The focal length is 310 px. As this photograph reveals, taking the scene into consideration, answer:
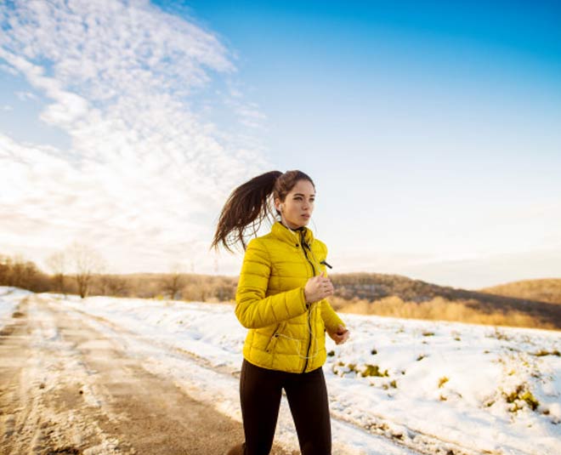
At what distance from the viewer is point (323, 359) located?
82.5 inches

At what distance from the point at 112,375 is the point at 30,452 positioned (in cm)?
308

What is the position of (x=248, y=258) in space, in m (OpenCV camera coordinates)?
(-0.19, 0.19, 1.87)

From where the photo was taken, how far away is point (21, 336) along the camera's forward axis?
966cm

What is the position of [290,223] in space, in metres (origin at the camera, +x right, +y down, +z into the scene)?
(0.07, -0.03, 2.14)

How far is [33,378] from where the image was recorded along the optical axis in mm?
5305

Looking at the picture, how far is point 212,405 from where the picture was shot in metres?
4.39

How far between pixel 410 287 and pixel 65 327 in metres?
60.7

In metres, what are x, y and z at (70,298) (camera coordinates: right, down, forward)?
(-35.18, 11.80, 52.53)

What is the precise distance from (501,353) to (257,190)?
636cm

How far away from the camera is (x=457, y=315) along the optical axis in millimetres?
16125

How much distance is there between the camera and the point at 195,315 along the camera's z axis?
52.9 feet

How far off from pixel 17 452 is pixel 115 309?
27083 millimetres

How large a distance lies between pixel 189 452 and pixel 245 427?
5.44 ft

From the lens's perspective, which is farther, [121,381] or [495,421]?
[121,381]

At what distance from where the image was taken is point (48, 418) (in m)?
3.63

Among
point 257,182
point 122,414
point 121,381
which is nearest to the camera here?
point 257,182

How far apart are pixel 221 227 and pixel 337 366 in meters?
5.46

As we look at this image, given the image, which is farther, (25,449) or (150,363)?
(150,363)

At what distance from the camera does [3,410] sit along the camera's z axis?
3.83 meters

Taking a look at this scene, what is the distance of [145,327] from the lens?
567 inches

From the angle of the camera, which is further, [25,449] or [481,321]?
[481,321]

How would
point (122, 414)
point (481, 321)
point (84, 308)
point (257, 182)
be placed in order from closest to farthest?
point (257, 182), point (122, 414), point (481, 321), point (84, 308)
